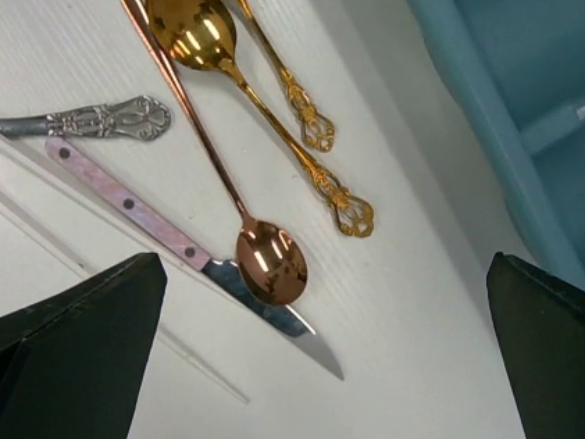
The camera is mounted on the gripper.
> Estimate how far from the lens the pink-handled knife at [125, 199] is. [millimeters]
329
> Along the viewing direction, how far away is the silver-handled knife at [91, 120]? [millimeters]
321
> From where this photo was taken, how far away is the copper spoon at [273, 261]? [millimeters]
329
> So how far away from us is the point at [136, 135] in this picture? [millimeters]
326
